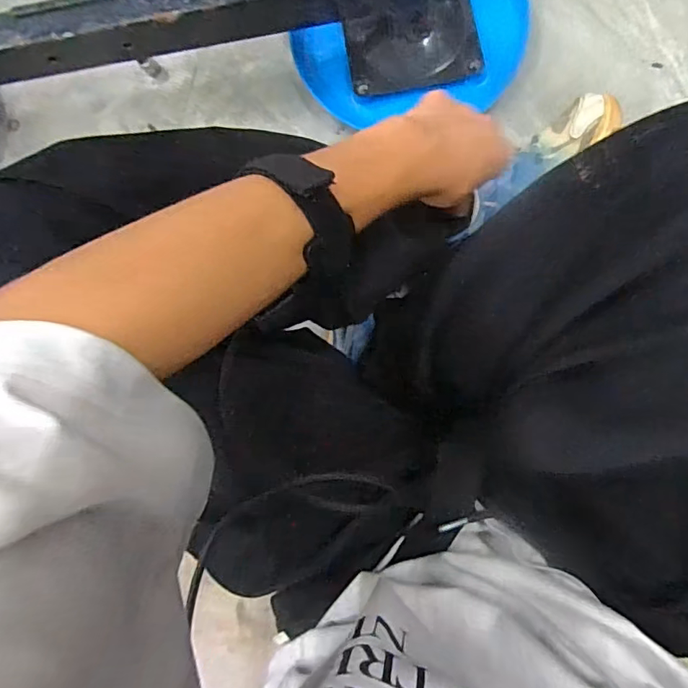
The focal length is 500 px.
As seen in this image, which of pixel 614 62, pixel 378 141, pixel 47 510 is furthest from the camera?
pixel 614 62

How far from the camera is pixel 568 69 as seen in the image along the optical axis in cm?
57.2

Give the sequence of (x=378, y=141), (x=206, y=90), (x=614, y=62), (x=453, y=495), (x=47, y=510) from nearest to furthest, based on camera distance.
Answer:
(x=47, y=510), (x=378, y=141), (x=453, y=495), (x=614, y=62), (x=206, y=90)

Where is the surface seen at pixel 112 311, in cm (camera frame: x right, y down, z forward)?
(-7.9, -1.3, 19.2)

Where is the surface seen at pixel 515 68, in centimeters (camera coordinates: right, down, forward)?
(21.6, -34.3, 57.6)

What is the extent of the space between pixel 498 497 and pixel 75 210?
1.052ft

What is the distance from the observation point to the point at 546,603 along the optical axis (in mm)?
315

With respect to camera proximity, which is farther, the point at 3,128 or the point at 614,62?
the point at 3,128

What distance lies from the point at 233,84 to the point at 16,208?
0.444m

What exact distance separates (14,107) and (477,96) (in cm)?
61.0

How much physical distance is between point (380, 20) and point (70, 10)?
12.79 inches

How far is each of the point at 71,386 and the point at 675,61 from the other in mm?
718

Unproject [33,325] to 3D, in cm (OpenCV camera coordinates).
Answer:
(-9.9, -0.7, 18.1)

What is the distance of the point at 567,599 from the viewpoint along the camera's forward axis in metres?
0.311

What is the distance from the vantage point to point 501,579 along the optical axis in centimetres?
33.2

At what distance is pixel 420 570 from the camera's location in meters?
0.346

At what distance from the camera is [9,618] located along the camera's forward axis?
0.474 ft

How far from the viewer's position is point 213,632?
0.611 meters

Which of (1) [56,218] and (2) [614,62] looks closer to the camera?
(1) [56,218]

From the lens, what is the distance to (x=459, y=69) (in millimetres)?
584

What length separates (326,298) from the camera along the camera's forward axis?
413 mm

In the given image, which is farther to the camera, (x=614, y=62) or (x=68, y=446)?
(x=614, y=62)

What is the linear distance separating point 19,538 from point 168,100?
651 millimetres
